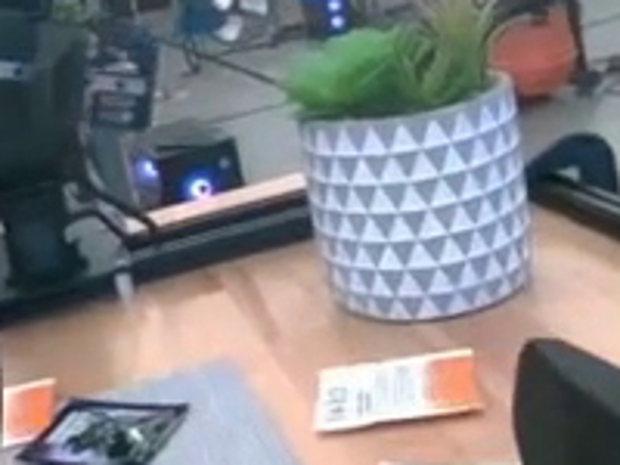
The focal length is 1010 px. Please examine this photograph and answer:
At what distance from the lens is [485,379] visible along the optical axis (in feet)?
1.747

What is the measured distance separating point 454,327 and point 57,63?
0.273 metres

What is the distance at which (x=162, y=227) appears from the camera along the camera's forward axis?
80.4 centimetres

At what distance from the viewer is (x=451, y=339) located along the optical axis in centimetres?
58.3

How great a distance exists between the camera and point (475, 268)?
23.66 inches

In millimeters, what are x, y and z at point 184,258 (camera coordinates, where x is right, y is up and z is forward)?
(-97, -20, 765)

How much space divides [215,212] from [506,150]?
289mm

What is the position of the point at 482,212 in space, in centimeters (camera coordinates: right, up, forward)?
(9.5, 1.2, 59.4)

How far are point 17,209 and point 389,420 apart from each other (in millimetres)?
343

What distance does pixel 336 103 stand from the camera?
59.6 cm

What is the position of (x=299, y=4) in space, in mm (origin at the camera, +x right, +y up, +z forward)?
(-57, 932, 4170)

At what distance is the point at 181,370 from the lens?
0.598 metres

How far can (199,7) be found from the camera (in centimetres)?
407.3

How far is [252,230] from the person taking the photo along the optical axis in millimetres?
776

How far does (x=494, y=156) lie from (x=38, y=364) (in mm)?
312

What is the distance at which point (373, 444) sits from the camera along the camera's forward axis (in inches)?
19.06

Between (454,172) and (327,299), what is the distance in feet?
0.440

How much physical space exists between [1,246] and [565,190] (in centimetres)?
42.4
